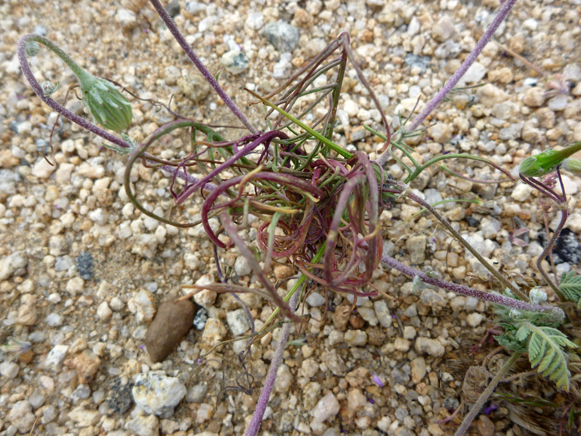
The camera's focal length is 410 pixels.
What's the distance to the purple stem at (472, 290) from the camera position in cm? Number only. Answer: 10.6
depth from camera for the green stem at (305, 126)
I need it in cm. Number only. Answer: 8.7
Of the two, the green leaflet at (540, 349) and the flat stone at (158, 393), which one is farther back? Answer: flat stone
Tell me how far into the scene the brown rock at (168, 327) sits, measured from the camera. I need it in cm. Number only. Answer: 12.6
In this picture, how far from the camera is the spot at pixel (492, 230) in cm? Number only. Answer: 12.9
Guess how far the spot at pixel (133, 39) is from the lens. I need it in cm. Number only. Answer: 16.3
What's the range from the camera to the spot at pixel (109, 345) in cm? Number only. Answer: 13.1
